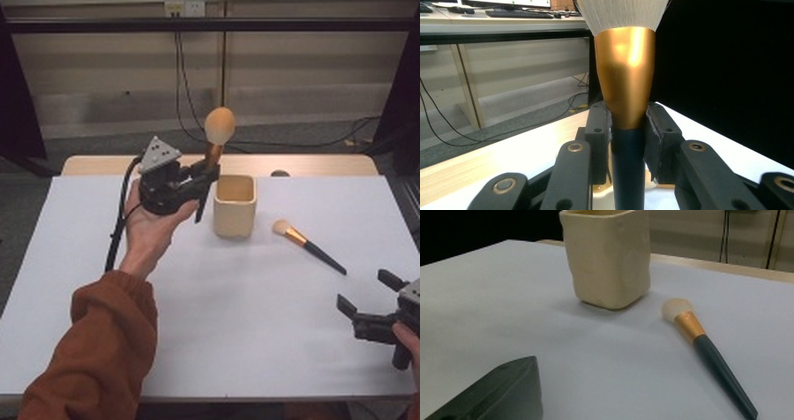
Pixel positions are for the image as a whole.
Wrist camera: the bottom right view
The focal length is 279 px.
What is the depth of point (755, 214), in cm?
133.7
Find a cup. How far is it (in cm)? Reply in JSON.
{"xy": [606, 252], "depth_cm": 29.2}
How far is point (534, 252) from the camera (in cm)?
55.4
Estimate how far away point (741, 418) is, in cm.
20.1
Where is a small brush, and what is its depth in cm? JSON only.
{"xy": [711, 359], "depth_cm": 24.0}
